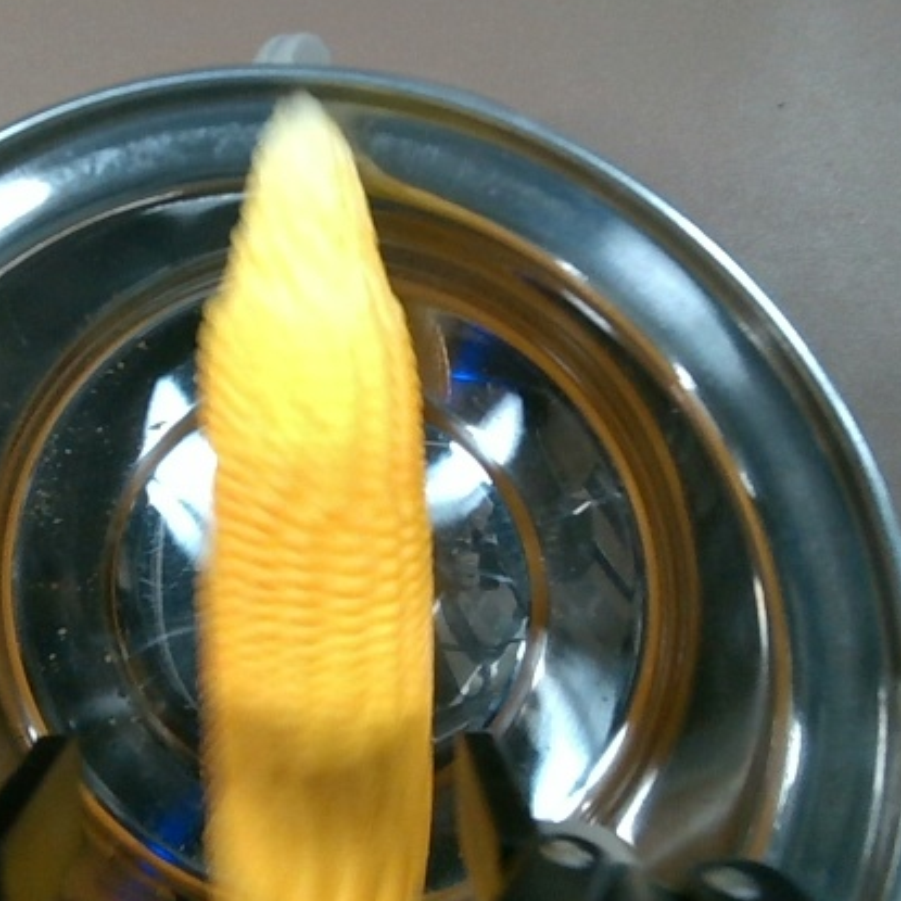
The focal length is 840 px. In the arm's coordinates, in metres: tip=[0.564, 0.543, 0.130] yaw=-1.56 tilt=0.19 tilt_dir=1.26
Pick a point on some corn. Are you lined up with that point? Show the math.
Corn: pixel (313, 593)
Where the gripper would land: (277, 750)
Error right in the picture ≈ 0.007 m
Error up in the picture ≈ 0.032 m
Picture right, in the arm's axes = (cos(yaw), sin(yaw)) = (cos(-1.56), sin(-1.56)) = (0.011, -1.000)
Picture up, in the arm's axes = (-sin(yaw), cos(yaw)) = (1.000, 0.011)
Move = error right × picture right + error up × picture up = 0.007 × (0.011, -1.000) + 0.032 × (1.000, 0.011) = (0.032, -0.007) m
New position = tip + move = (0.564, 0.543) + (0.032, -0.007) = (0.596, 0.536) m
Length of the move = √(0.032² + (-0.007)²) = 0.033 m
Lined up (within 0.02 m)? 0.033 ≥ 0.02, so no
